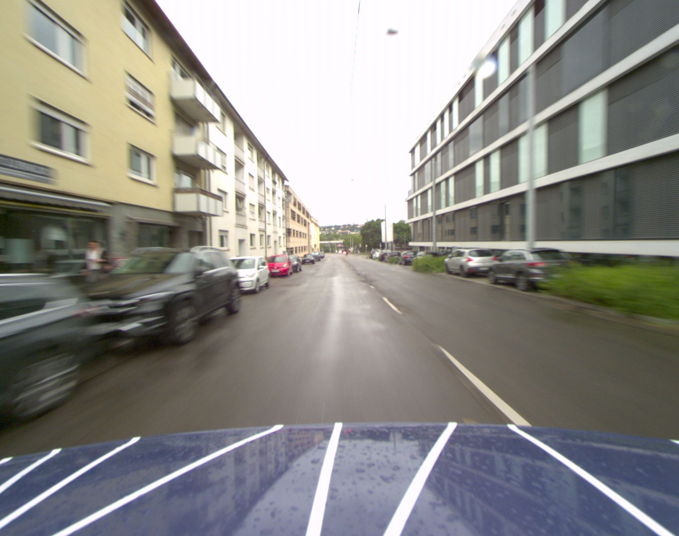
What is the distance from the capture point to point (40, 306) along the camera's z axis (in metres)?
3.72

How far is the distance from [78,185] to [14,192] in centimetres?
215

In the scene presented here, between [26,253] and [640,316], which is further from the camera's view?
[26,253]

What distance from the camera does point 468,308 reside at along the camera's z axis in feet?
30.9

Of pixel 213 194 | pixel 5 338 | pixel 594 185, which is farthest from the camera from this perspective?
pixel 213 194

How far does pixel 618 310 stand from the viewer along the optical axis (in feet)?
26.2

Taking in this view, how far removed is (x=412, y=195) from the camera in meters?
50.6

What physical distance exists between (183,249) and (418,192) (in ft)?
120

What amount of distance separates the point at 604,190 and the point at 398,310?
1224 centimetres

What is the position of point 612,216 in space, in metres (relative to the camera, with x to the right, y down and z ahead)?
(11.48, -2.21, 14.19)

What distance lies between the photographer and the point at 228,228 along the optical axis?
2418cm

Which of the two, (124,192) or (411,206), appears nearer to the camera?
(124,192)

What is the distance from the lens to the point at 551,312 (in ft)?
34.6

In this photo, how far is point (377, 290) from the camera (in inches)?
543

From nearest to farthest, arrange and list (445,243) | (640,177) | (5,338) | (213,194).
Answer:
(5,338), (640,177), (213,194), (445,243)

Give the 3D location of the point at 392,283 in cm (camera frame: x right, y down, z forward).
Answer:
(259, 71, 1655)

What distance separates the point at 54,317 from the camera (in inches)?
152

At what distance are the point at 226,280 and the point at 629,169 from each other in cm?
1592

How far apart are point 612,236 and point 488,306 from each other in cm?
900

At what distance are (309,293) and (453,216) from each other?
24.8m

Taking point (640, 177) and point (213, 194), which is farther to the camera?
point (213, 194)

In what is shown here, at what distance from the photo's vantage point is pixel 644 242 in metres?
12.7

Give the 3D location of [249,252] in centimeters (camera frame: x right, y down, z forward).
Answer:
(-799, -141, 2965)
